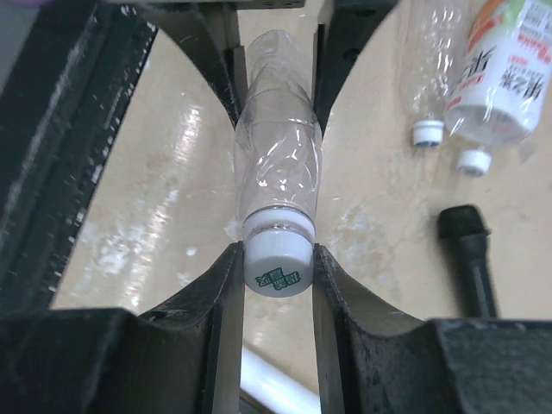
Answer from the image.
1. To bring the camera into contact with one of the white cap seen at (x=279, y=262) or the white tube, which needs less travel?
The white cap
2. With image rows numbered from the top starting at zero, is the row number of the bottle seen at (x=279, y=134) larger than that of the white tube?
No
